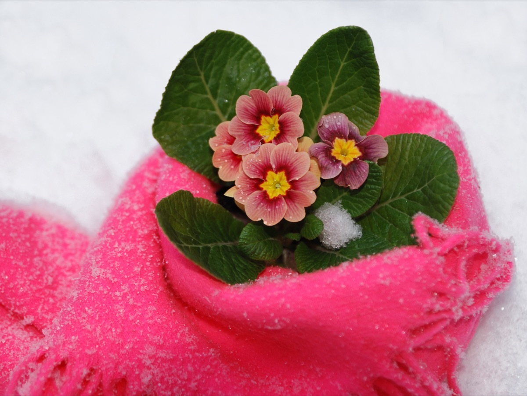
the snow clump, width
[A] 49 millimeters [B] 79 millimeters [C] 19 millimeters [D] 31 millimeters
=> [C] 19 millimeters
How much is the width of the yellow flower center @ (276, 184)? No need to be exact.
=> 11 millimeters
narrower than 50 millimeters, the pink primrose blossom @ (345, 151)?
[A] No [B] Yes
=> [B] Yes
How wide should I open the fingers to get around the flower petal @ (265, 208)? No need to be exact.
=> 17 millimeters
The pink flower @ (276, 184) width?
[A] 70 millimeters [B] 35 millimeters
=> [B] 35 millimeters
